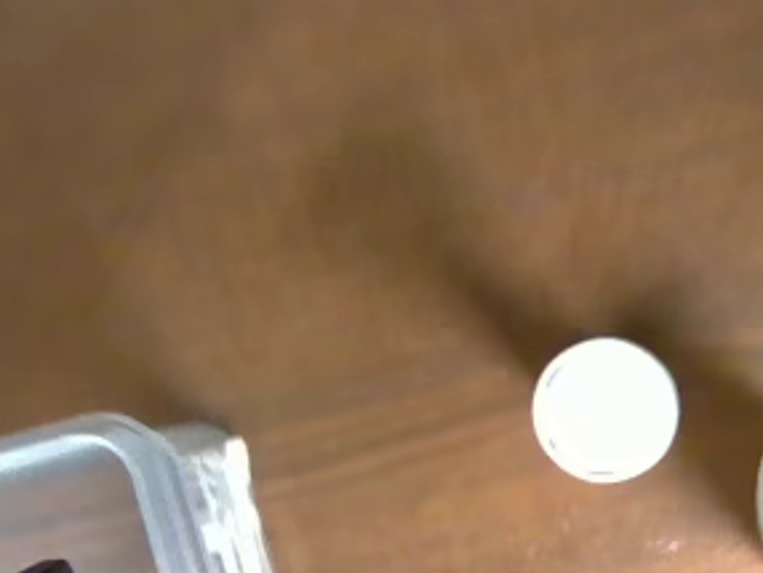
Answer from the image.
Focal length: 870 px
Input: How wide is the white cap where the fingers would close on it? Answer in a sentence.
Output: I'd estimate 3.5 cm.
